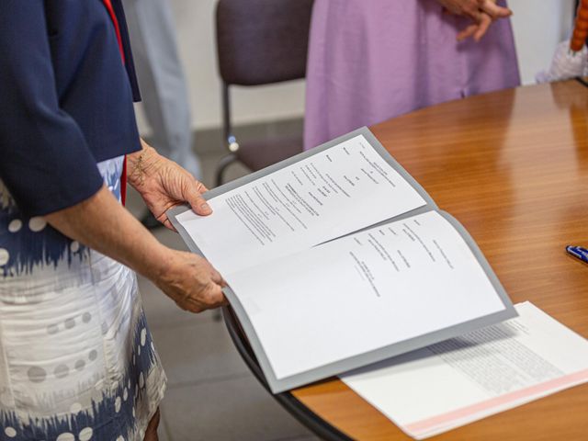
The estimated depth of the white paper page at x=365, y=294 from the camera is 1.48m.
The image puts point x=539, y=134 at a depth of 2.10m.
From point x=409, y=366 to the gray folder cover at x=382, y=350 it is 0.04m.
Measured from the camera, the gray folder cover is 1.43m away.
